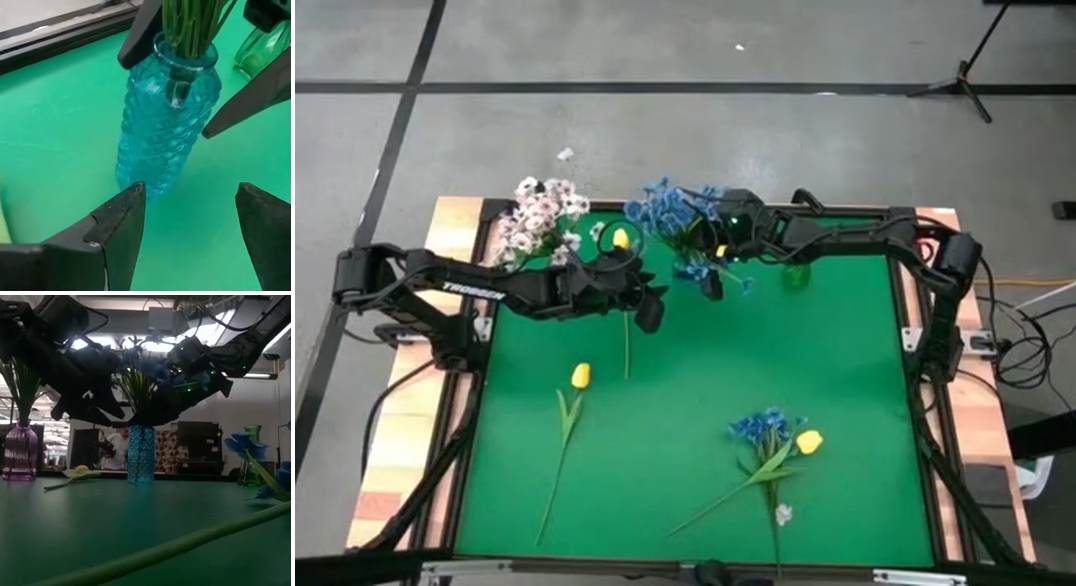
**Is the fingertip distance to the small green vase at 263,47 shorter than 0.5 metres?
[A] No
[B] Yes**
B

